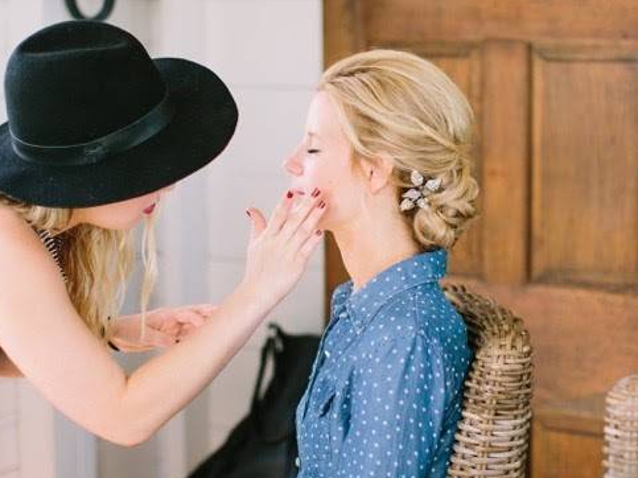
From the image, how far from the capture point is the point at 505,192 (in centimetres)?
317

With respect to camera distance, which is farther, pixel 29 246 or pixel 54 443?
pixel 54 443

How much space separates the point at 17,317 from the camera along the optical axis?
186cm

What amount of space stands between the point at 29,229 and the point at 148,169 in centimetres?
17

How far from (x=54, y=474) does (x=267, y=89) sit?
99 centimetres

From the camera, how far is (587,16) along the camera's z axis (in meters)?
3.04

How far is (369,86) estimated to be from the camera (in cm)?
203

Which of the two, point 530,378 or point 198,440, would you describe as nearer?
point 530,378

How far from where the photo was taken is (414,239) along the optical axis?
6.89ft

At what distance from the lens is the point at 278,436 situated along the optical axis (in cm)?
318

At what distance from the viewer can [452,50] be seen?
126 inches

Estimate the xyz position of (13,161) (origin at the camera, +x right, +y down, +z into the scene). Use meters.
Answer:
(-0.39, -0.10, 1.91)

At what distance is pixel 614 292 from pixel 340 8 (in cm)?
88

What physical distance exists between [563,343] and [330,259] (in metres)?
0.59

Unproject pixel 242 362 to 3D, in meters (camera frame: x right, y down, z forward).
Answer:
(-0.18, 0.29, 3.57)

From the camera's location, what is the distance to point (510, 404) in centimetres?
194

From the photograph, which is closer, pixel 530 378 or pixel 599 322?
pixel 530 378

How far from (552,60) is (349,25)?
494 mm

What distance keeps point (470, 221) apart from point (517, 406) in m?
0.29

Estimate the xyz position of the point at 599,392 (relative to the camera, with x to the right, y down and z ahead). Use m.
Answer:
(0.59, 0.32, 3.13)

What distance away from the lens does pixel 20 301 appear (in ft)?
6.12
